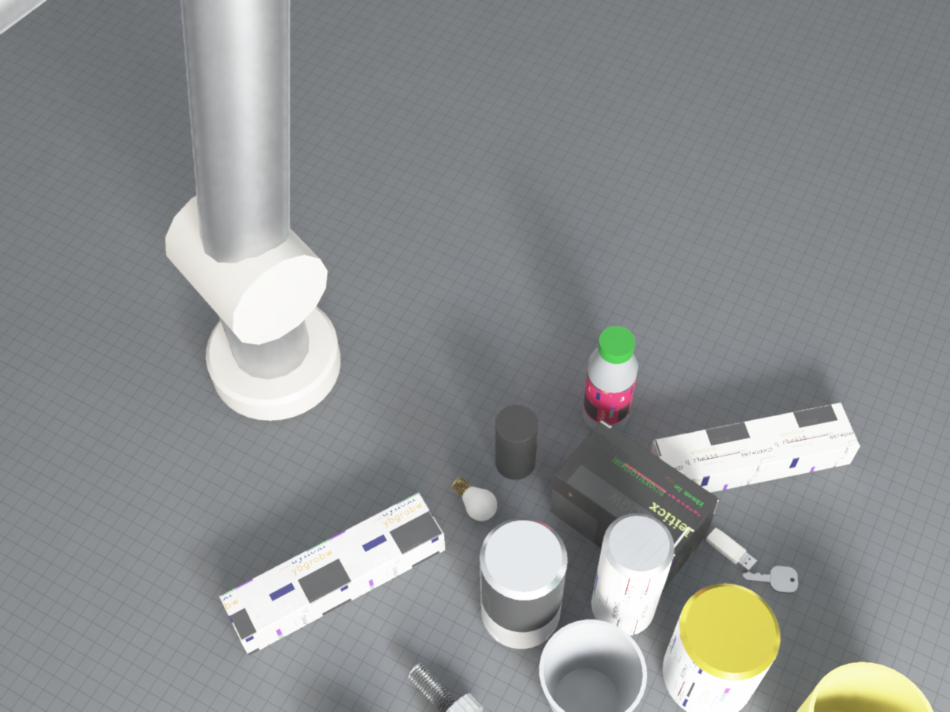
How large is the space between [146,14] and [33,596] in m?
0.717

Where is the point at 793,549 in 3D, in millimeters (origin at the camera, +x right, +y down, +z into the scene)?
(275, 167, 1019)

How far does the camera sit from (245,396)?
106.7 cm

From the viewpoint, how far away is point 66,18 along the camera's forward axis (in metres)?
1.385

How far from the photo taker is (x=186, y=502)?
105.0 centimetres

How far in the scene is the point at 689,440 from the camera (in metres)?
1.036

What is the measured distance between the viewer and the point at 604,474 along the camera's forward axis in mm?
976

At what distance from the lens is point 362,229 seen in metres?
1.212

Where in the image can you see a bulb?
[476,500]

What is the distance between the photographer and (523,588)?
0.875m

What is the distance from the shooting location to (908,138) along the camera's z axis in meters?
1.268

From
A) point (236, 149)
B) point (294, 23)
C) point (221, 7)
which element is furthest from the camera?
point (294, 23)

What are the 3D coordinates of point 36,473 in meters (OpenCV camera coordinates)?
(-0.397, 0.106, 1.068)

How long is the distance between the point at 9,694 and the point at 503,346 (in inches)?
20.67

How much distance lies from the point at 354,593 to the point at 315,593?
4.0cm

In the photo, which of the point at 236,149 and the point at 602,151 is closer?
the point at 236,149

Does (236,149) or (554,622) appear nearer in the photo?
(236,149)

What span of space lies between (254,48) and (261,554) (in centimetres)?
44.9

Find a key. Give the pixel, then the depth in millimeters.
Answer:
(777, 579), 1001 millimeters
